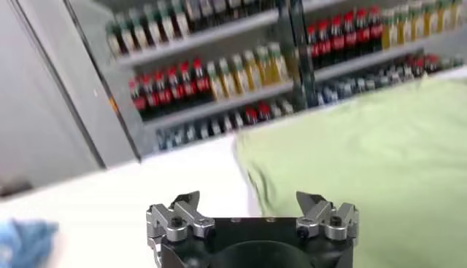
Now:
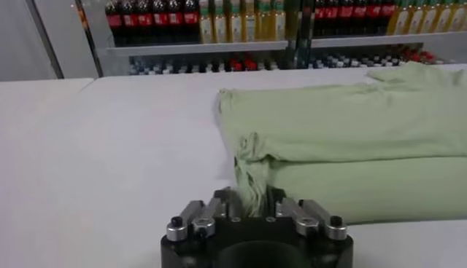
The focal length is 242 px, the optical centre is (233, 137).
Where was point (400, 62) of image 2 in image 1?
[406, 69]
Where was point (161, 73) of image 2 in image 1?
[186, 136]
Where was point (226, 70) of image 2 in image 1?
[243, 118]
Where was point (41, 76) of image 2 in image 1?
[84, 162]
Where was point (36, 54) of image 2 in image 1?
[78, 146]
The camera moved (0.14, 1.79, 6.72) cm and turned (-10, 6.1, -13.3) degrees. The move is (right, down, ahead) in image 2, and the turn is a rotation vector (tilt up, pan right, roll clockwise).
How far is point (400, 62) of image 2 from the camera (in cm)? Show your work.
Same point in image 1: (406, 69)
Lens distortion: small
With the camera's turn undone = (406, 69) rotated by (10, -6.1, 13.3) degrees = (392, 67)
Disparity in x = 392 - 400 = -8 px, too small to triangulate
Estimated depth ≈ 132.2 cm
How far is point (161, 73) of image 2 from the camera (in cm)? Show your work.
Same point in image 1: (186, 136)
Lens distortion: small
With the camera's turn undone = (186, 136) rotated by (10, -6.1, 13.3) degrees = (164, 79)
Disparity in y = 79 - 73 = 6 px, too small to triangulate
Estimated depth ≈ 126.0 cm
